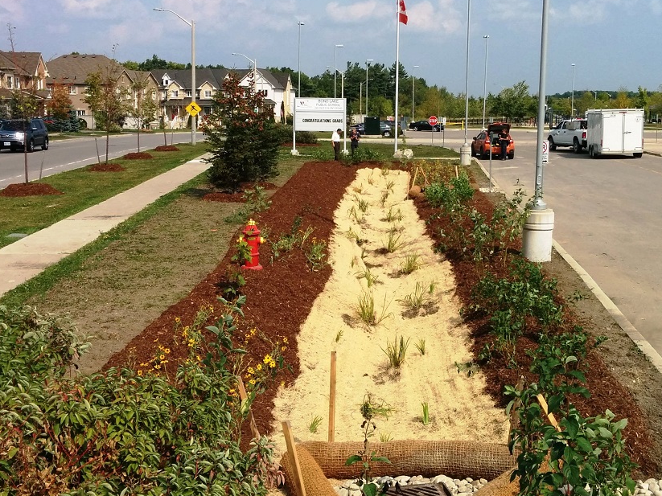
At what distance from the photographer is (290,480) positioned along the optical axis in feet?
19.6

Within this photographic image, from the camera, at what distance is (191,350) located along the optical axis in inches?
257

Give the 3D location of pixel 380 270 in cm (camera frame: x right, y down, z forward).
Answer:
(86, 39, 1495)

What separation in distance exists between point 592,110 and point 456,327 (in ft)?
111

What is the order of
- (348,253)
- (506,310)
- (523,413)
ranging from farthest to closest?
(348,253), (506,310), (523,413)

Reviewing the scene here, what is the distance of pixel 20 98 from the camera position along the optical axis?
29150mm

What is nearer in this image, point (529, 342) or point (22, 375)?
point (22, 375)

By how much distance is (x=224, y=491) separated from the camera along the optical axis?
14.1 ft

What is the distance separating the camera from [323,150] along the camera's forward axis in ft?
133

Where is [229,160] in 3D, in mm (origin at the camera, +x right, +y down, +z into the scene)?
(-2502, -2166, 21245)

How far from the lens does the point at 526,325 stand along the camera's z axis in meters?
9.36

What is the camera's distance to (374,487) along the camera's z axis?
4254mm

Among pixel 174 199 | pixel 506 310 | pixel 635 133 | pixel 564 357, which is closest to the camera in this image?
pixel 564 357

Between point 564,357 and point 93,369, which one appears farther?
point 93,369

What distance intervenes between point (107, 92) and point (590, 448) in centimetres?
3225

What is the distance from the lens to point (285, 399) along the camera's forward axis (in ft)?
26.7

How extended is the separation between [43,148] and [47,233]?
94.6 ft

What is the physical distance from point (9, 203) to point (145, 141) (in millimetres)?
38706

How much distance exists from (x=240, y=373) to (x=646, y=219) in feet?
49.3

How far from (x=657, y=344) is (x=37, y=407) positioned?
7495 millimetres

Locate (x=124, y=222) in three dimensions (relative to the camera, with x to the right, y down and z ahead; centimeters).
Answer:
(-400, -50, 1668)

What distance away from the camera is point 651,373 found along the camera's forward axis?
27.0ft

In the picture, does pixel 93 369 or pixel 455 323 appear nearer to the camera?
pixel 93 369
